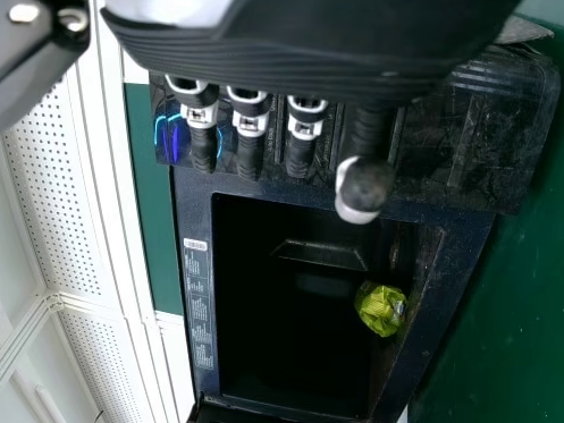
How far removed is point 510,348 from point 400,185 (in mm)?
149

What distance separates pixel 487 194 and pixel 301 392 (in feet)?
1.18

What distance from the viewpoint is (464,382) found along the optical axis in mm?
345

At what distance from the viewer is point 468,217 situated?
27.8 cm

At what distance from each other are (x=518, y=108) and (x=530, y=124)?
0.01 m

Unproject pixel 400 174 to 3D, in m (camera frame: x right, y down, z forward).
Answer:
(0.069, -0.022, 0.242)

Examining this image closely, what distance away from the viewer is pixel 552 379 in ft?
0.69

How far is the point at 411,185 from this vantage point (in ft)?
0.80

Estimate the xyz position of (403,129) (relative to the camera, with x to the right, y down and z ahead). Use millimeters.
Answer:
(67, -45, 227)

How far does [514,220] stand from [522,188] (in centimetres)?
5.2

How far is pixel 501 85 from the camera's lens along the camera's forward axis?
0.667ft

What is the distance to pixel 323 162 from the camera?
0.25 metres

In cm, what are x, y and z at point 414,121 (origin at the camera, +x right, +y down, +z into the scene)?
(7.3, -4.9, 22.2)

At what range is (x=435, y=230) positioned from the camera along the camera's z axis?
312 millimetres

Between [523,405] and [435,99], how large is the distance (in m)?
0.21

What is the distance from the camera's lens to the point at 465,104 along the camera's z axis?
21.2 cm

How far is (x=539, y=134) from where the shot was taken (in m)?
0.21
